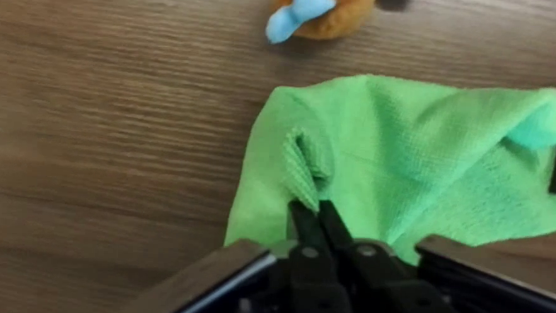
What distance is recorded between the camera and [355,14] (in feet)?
0.723

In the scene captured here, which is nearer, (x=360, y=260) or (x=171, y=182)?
(x=360, y=260)

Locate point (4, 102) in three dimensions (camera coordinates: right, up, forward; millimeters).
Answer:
(-151, 30, 247)

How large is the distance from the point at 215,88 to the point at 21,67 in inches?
4.20

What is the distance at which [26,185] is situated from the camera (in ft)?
0.832

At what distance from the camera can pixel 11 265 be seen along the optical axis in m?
0.261

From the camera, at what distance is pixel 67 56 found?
0.804 feet

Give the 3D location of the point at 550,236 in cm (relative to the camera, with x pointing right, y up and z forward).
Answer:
(15.1, -4.5, 27.0)

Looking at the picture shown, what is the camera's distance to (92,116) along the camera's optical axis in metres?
0.249

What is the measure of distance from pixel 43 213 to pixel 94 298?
0.059 meters

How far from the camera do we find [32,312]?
266 millimetres

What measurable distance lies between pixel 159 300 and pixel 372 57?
0.190 m

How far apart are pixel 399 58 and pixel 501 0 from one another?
0.056 metres

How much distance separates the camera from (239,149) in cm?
25.5

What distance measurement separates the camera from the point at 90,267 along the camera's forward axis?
0.862 feet
